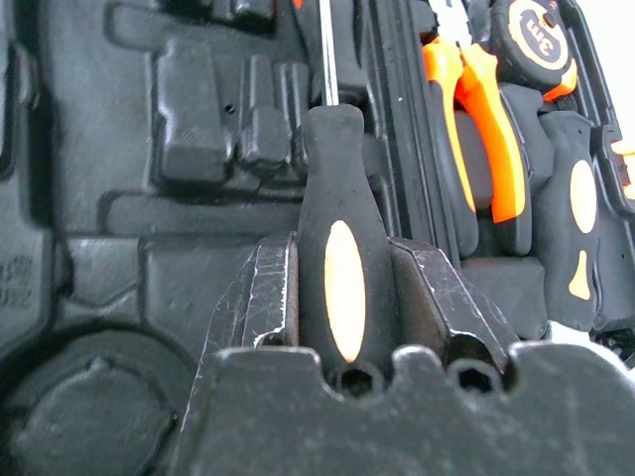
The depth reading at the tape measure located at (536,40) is 191 mm.
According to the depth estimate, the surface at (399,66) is 151 mm from the camera.
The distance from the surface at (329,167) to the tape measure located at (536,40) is 154 mm.
